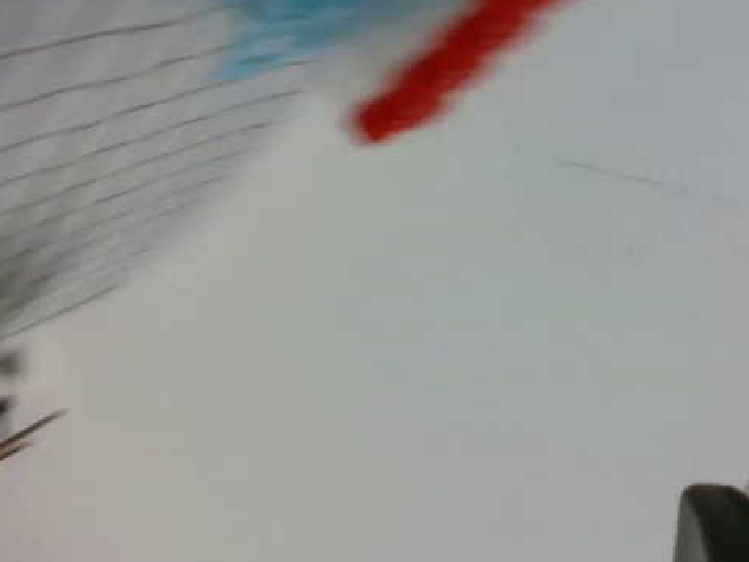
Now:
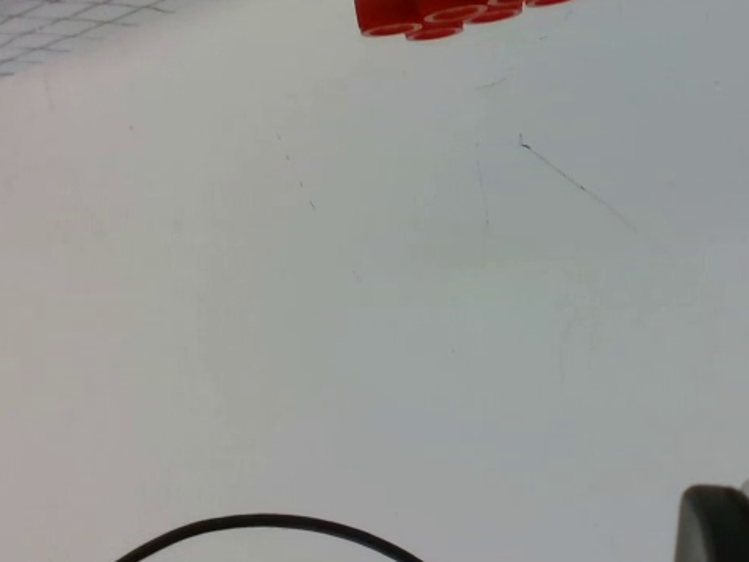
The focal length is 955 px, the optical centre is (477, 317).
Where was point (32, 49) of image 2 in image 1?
[124, 258]
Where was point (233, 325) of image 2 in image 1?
[386, 426]
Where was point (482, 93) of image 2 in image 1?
[509, 132]
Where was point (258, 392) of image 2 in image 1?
[432, 477]
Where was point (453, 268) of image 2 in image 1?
[553, 299]
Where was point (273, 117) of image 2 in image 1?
[341, 230]
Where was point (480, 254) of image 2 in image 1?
[571, 277]
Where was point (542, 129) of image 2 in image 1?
[577, 141]
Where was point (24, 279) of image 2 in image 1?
[201, 453]
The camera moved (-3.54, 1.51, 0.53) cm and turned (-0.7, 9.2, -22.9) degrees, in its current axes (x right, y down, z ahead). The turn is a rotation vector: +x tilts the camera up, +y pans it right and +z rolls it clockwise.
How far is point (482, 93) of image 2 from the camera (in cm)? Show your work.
Same point in image 1: (509, 132)
Lens distortion: small
Corrected for the turn = (509, 132) rotated by (0.7, -9.2, 22.9) degrees = (431, 117)
Shift in x = 431 − 482 = -51 px
Pixels from centre = 431 − 477 = -46 px
Depth = (focal length × move right − pixels from centre × move ahead) ÷ shift = (955 × (-3.54) − (-46) × 0.53) ÷ (-51) = (-3380.7 − (-24.38)) ÷ (-51) = -3356.32 ÷ (-51) = 65.8 cm
